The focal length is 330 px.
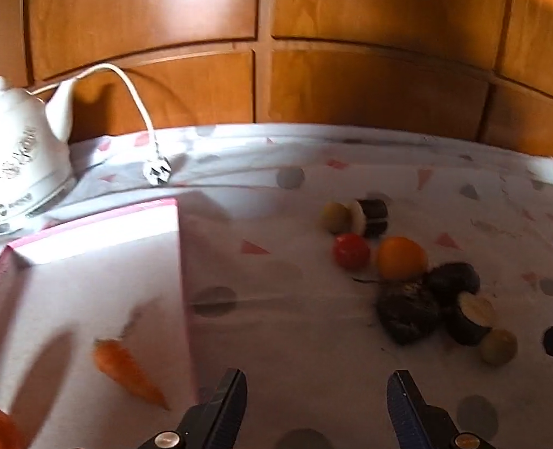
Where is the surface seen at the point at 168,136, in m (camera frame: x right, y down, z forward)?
(-0.158, -0.133, 0.456)

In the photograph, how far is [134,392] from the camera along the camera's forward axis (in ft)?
0.494

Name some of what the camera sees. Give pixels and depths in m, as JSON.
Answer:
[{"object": "counter", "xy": [319, 344], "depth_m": 0.190}]

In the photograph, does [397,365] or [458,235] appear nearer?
[397,365]

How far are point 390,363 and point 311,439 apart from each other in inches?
2.75

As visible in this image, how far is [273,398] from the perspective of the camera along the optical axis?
0.159m

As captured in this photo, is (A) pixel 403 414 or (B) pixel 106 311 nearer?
(A) pixel 403 414

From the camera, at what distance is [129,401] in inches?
5.97

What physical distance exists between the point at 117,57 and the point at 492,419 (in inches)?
23.25

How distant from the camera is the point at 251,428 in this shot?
0.470 feet

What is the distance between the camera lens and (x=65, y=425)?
13.5 centimetres

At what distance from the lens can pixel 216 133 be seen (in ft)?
1.513

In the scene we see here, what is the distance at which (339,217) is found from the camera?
0.960 ft

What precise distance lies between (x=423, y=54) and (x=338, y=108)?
0.548 feet

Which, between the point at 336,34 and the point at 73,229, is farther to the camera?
the point at 336,34

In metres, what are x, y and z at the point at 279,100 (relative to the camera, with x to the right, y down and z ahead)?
(0.000, -0.189, 0.480)

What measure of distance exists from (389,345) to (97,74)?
1.722 feet

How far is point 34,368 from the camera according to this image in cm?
16.5
